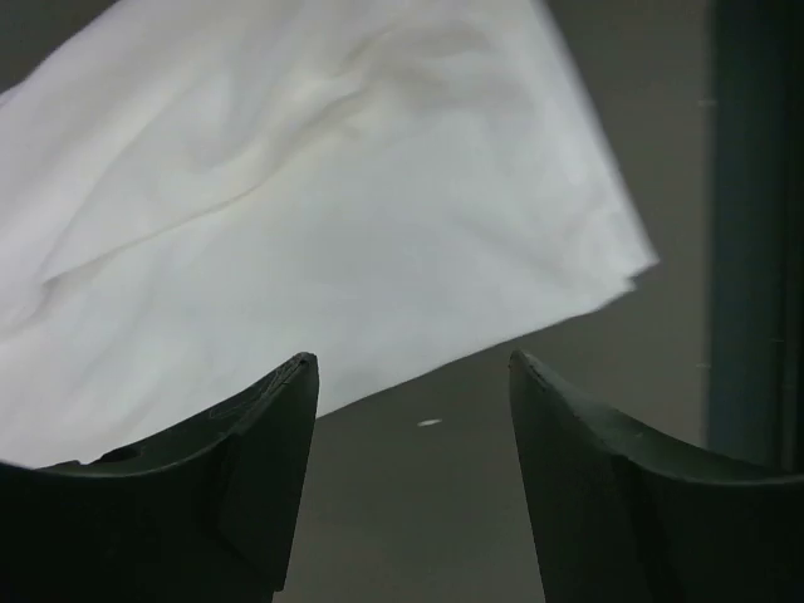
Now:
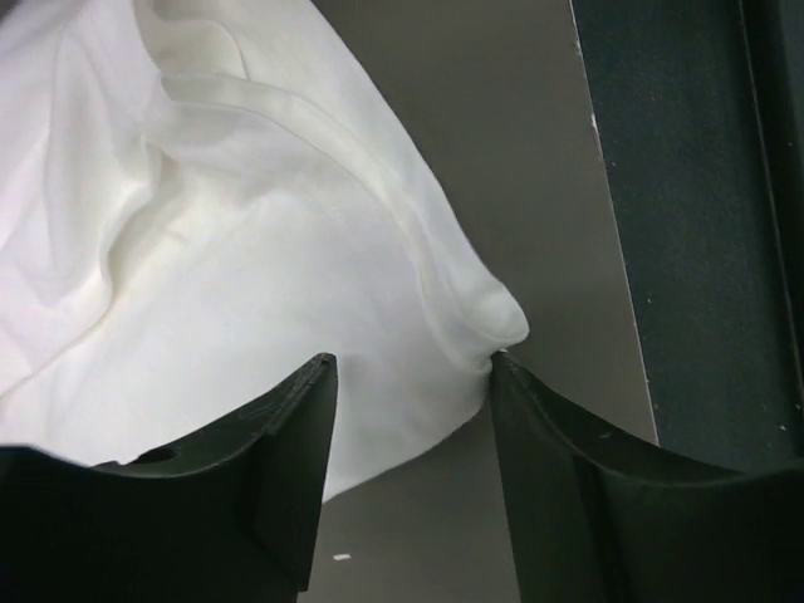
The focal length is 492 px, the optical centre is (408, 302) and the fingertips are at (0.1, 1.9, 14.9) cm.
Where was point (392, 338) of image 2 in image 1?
[536, 245]
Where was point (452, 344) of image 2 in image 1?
[590, 259]
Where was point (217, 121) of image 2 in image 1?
[455, 36]
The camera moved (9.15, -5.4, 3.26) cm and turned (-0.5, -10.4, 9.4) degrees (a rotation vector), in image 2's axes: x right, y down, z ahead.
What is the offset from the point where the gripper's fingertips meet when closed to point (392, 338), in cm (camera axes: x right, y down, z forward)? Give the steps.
In image 1: (536, 245)
Lens distortion: small
Without the rotation = (536, 245) rotated by (0.5, 10.4, -9.4) degrees = (625, 208)
Shift in x = 625 − 392 = 233 px
Pixels from centre = 625 − 408 = 217 px
Depth = (focal length × move right − pixels from centre × move ahead) / shift = (492 × 9.15 − 217 × 3.26) / 233 = (4501.8 − 707.42) / 233 = 3794.38 / 233 = 16.3 cm
Right of the camera = (x − centre x) × depth / focal length = (392 − 408) × 16.3 / 492 = -0.5 cm
Down from the camera = (y − centre y) × depth / focal length = (338 − 302) × 16.3 / 492 = 1.2 cm
From the fingertips = (right, down, depth) − fingertips = (-0.5, 1.2, 16.3) − (0.1, 1.9, 14.9) = (-0.6, -0.7, 1.4) cm
Between the fingers? maybe
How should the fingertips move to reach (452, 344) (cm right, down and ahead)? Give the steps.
In image 1: (590, 259)
Lens distortion: small
Without the rotation = (590, 259) rotated by (0.5, 10.4, -9.4) degrees = (689, 211)
Shift in x = 689 − 452 = 237 px
Pixels from centre = 689 − 408 = 281 px
Depth = (focal length × move right − pixels from centre × move ahead) / shift = (492 × 9.15 − 281 × 3.26) / 237 = (4501.8 − 916.06) / 237 = 3585.74 / 237 = 15.1 cm
Right of the camera = (x − centre x) × depth / focal length = (452 − 408) × 15.1 / 492 = 1.4 cm
Down from the camera = (y − centre y) × depth / focal length = (344 − 302) × 15.1 / 492 = 1.3 cm
From the fingertips = (right, down, depth) − fingertips = (1.4, 1.3, 15.1) − (0.1, 1.9, 14.9) = (1.3, -0.6, 0.2) cm
Between the fingers? maybe
